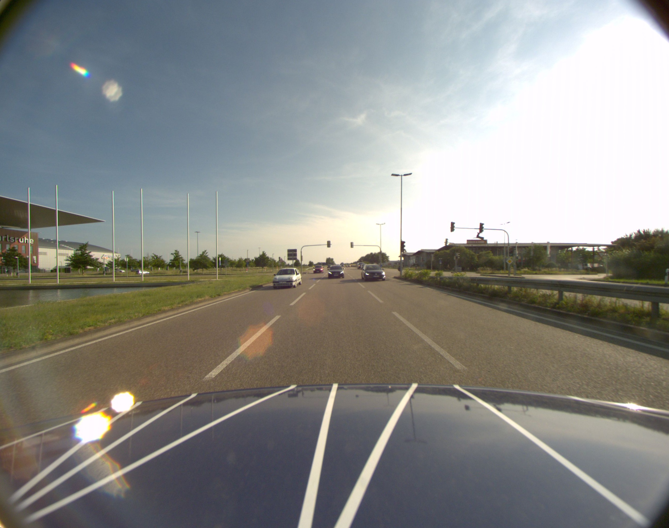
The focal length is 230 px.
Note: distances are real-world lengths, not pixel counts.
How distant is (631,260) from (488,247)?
45284 millimetres

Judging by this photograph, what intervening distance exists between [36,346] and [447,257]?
2650 inches

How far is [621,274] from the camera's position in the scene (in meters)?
26.2

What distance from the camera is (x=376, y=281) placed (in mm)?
21315

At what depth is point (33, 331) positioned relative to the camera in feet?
25.7

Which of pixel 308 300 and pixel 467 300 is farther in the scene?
pixel 308 300

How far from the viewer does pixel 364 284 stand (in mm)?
18237

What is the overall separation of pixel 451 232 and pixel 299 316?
2546cm

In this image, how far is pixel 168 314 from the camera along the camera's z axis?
8162 millimetres

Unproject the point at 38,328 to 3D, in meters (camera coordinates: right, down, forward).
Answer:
(-10.22, 2.13, 8.07)

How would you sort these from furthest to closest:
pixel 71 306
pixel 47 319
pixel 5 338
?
1. pixel 71 306
2. pixel 47 319
3. pixel 5 338

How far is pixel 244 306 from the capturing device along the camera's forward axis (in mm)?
10082

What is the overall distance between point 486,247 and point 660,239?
140ft

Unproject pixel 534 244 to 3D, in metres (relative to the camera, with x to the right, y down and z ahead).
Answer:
(51.91, -5.70, 61.26)

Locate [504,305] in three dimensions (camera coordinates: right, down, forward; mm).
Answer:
(5747, 1320, 7996)

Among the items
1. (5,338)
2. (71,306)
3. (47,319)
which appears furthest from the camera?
(71,306)

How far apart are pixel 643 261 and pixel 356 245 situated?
1598 inches

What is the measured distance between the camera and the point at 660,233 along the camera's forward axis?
91.1 feet

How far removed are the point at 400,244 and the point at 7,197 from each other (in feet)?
346

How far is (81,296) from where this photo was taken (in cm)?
1464

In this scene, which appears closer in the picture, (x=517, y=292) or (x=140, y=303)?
(x=517, y=292)

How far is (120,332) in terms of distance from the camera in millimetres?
6302
